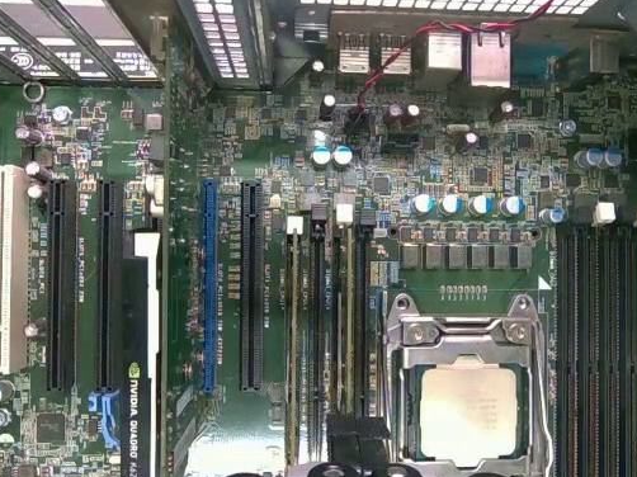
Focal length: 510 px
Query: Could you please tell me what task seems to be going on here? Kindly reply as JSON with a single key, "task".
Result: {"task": "working on the inside of an open desktop computer, possibly handling memory modules"}
Query: The processor socket at <467, 410> is how far from the camera in millimeters?
Result: 219 mm
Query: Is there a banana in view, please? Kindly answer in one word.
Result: No
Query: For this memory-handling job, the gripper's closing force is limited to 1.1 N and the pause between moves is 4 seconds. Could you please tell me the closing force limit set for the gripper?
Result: The gripper's closing force is limited to 1.1 N.
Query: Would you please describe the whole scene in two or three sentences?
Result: This is a view from above into an open computer case with a green motherboard. Expansion slots and a graphics card are on the left, memory slots are in the middle and on the right, and a metal-topped processor sits in its socket toward the bottom right. A dark gripper reaches in from the bottom edge, near the middle memory slots.
Query: The point at <212, 358> — depth in millimeters?
Result: 220 mm
